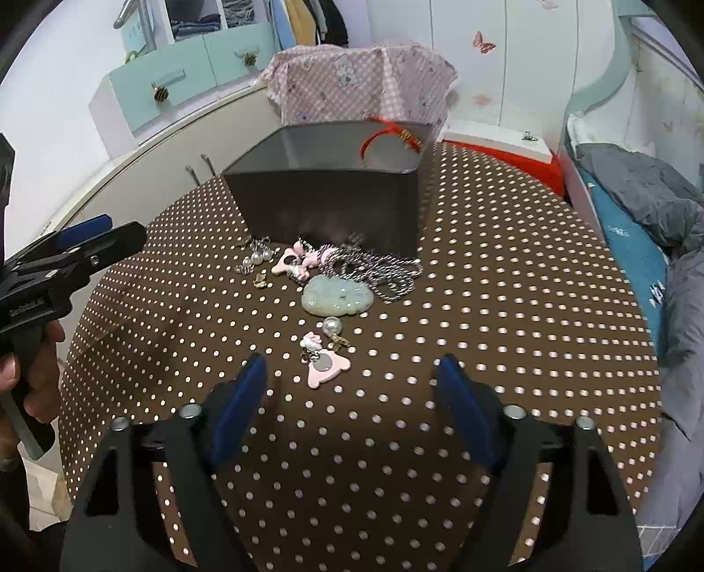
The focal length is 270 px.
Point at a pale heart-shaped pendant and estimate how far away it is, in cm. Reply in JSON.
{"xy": [326, 368], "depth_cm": 13.6}
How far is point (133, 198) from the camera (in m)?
0.532
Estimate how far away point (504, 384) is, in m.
0.120
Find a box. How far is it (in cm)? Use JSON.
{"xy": [304, 183], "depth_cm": 15.9}
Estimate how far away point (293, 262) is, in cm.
18.9
